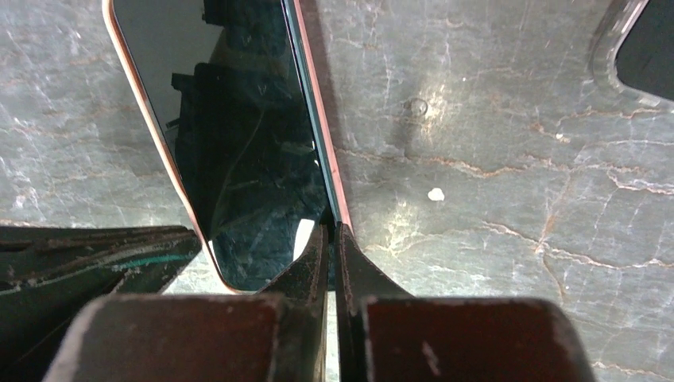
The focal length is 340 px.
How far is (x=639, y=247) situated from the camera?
155mm

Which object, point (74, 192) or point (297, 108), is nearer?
point (297, 108)

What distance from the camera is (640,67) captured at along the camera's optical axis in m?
0.118

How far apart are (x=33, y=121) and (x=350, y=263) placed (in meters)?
0.179

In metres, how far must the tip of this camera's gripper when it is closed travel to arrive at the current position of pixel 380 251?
0.037

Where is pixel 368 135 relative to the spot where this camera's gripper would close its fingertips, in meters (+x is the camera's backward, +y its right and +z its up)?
(-0.001, 0.016, 0.042)

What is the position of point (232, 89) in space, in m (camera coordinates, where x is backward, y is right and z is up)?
(-0.142, -0.043, 0.043)

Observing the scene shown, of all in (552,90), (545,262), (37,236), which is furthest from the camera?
(545,262)

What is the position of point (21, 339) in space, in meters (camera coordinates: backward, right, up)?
(-0.107, -0.099, -0.047)

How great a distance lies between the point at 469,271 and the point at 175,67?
0.542ft

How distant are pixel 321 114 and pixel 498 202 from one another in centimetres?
8.9

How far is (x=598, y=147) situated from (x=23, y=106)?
0.264 m

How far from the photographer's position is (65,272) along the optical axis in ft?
0.353

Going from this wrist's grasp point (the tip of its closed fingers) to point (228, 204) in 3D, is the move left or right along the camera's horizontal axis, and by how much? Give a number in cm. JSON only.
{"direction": "left", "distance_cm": 4.9}

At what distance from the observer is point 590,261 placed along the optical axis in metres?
0.161

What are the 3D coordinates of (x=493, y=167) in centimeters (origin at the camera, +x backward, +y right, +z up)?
(-14.9, 6.9, 1.1)

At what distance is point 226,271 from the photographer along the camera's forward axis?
0.177m

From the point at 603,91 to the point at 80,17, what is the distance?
21.7 cm

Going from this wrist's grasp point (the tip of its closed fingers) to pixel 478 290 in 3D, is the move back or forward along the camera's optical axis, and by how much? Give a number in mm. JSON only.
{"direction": "forward", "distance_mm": 26}

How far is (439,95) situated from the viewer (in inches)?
5.51

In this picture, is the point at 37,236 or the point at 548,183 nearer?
the point at 37,236

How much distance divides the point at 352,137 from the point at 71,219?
16.7 cm

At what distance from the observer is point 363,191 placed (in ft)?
0.530

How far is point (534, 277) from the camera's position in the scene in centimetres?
16.8

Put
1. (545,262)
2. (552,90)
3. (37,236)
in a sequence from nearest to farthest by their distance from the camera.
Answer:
(37,236) → (552,90) → (545,262)

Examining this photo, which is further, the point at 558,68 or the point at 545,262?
the point at 545,262

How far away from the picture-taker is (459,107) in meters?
0.141
